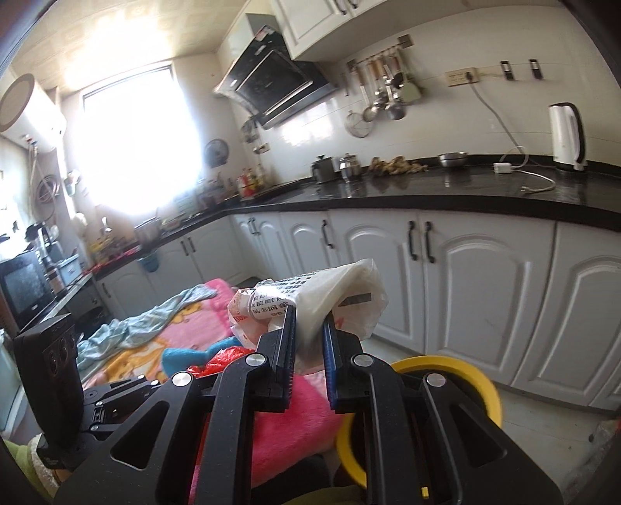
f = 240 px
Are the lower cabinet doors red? No, they're white.
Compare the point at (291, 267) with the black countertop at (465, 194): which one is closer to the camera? The black countertop at (465, 194)
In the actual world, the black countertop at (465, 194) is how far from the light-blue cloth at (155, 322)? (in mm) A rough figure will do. 998 mm
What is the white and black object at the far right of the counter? An electric kettle
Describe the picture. A two-fingered gripper holds a crumpled plastic bag above a yellow-rimmed bin in a kitchen with white cabinets, a dark countertop, hanging utensils and a bright window.
